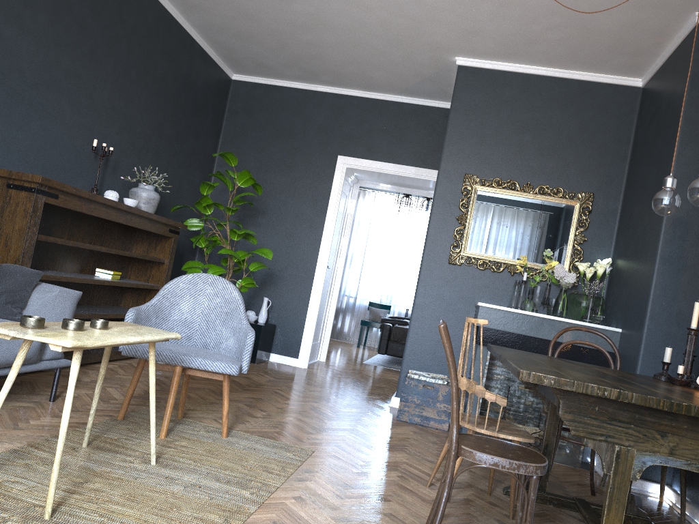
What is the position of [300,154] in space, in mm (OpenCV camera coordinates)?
(-527, -1265, 6534)

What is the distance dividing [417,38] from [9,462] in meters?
4.17

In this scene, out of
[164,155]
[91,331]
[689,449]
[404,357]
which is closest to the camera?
[689,449]

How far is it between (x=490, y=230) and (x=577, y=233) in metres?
0.68

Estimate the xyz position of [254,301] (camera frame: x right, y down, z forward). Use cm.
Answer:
(-102, 32, 650)

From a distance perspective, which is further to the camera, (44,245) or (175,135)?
(175,135)

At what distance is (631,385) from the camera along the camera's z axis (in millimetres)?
2034

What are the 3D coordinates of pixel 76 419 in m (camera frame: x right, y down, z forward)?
(-1.32, 0.72, 2.93)

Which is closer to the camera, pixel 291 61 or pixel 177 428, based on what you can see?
pixel 177 428

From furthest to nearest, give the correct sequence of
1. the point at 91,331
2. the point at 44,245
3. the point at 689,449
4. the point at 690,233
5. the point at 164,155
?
1. the point at 164,155
2. the point at 44,245
3. the point at 690,233
4. the point at 91,331
5. the point at 689,449

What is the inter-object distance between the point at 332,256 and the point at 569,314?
10.0 feet

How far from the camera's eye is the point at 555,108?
5009 millimetres

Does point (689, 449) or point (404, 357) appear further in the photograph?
point (404, 357)

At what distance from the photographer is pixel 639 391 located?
1.83 m

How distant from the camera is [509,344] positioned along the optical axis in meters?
4.37

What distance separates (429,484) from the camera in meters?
2.93

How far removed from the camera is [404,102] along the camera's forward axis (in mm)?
6386

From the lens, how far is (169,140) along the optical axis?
18.5ft

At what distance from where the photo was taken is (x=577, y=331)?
429cm

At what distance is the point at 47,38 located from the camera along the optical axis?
3883 millimetres

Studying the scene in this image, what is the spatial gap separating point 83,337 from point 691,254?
11.4 ft

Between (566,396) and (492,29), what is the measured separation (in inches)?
136

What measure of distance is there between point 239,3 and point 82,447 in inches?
149
